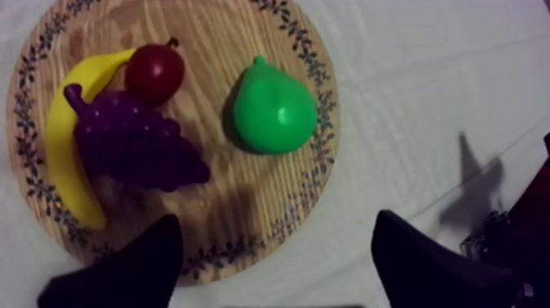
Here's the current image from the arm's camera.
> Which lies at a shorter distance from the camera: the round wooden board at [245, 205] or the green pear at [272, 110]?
the green pear
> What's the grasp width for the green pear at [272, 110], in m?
0.070 m
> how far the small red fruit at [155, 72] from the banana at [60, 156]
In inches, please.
4.0 in
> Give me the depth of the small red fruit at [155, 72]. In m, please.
0.227 m
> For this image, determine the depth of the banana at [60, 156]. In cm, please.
20.6 cm
